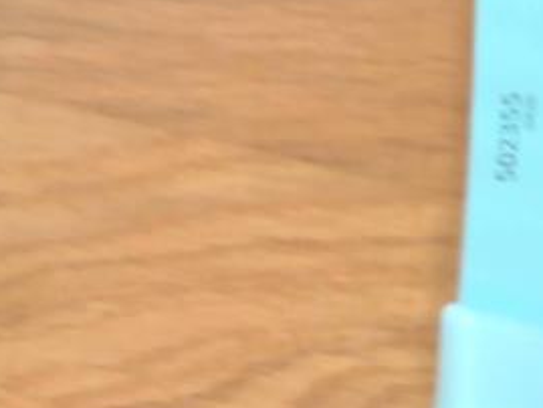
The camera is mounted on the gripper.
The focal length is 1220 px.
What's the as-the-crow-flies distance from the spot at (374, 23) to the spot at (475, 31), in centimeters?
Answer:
About 1.8 cm apart.
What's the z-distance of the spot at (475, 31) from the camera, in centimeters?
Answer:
Approximately 22.2 cm.
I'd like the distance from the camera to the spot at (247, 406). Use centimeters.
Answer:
22.5 cm or so.
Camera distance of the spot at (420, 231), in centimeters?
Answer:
It's about 22.6 cm away.
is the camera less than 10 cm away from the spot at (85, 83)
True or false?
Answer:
false
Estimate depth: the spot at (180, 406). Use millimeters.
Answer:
About 224 mm.
